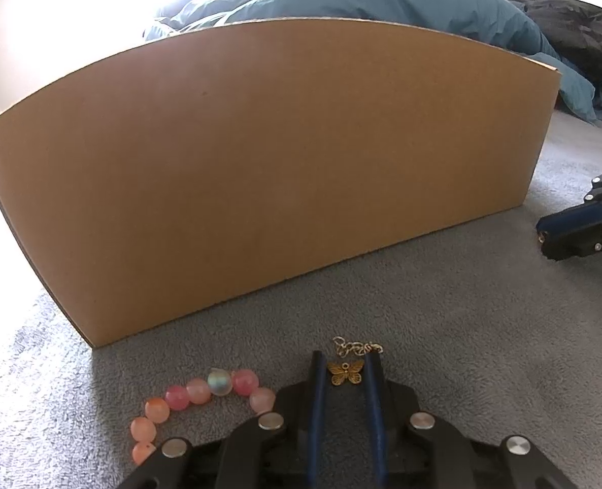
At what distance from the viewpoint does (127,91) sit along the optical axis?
3.01 inches

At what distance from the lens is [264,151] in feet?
0.350

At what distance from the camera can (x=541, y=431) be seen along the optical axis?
0.247 ft

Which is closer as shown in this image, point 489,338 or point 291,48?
point 291,48

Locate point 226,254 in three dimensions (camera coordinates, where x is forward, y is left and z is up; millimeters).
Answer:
(127, 31, -4)

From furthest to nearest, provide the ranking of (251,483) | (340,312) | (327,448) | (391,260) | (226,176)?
(391,260) → (340,312) → (226,176) → (327,448) → (251,483)

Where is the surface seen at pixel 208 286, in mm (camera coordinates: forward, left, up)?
(133, 41, -18)

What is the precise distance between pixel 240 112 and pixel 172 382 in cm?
10.2

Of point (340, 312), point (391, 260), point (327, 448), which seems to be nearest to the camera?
point (327, 448)

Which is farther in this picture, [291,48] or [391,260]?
[391,260]

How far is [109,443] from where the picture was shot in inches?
3.37

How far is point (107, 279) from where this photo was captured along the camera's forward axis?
0.358ft

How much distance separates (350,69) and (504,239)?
14.0 cm

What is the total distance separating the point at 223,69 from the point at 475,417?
0.144 metres

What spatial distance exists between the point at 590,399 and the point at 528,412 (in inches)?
1.47

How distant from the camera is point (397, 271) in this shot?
0.151 meters

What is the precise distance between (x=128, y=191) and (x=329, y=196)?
0.257 ft

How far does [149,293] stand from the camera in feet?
0.400

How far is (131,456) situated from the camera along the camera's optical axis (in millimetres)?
82

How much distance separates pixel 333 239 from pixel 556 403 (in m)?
0.124

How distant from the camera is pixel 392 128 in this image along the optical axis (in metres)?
0.119

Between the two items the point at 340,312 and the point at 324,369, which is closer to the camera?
the point at 324,369

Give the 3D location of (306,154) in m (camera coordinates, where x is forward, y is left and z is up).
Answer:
(0.114, -0.001, 0.033)
